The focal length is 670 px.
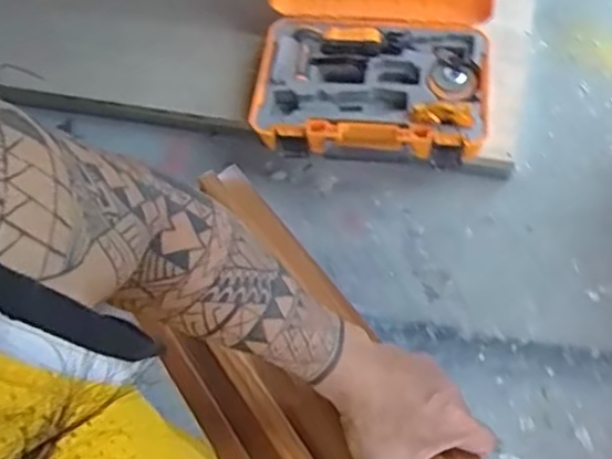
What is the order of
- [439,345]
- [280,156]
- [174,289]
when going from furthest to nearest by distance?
[280,156] > [439,345] > [174,289]

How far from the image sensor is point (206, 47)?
1859 mm

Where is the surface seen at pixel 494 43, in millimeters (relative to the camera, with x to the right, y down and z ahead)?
(482, -478, 1634)

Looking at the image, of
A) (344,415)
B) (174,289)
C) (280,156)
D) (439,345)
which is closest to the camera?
(174,289)

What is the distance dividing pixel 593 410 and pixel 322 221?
73.1 cm

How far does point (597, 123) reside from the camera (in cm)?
158.4

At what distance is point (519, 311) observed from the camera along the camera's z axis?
148.2 cm

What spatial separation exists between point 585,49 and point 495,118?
0.379 metres

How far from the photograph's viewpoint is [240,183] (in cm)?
78.9

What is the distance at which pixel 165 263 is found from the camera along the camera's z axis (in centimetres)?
46.5

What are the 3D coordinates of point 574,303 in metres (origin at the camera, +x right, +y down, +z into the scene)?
(0.609, 0.171, 1.474)

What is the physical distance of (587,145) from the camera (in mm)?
1575

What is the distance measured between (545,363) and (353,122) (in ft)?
2.208

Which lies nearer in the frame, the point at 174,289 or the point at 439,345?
the point at 174,289

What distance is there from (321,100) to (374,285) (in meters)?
0.446

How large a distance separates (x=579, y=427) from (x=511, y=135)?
680 millimetres

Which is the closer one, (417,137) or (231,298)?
(231,298)

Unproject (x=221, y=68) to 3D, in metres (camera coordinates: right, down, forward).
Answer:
(-0.223, -0.445, 1.867)

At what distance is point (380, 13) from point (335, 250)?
580 mm

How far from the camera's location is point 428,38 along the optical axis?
156.6cm

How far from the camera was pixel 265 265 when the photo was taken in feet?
1.701

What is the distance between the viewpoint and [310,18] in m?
1.607

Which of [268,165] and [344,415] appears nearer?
[344,415]
